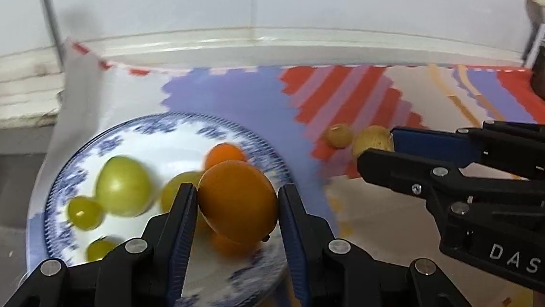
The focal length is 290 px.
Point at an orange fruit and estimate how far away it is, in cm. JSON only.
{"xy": [236, 197], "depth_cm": 11.4}
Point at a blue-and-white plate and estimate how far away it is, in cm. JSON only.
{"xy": [170, 143], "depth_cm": 29.0}
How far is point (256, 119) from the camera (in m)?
0.331
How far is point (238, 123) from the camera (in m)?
0.323
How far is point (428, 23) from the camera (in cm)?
40.1
